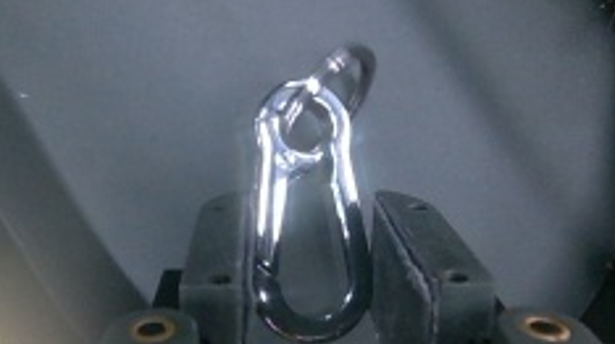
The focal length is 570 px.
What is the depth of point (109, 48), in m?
0.131
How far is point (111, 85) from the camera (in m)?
0.132
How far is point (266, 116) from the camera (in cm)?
11.2
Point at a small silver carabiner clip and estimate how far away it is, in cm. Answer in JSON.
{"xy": [345, 72], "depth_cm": 13.2}
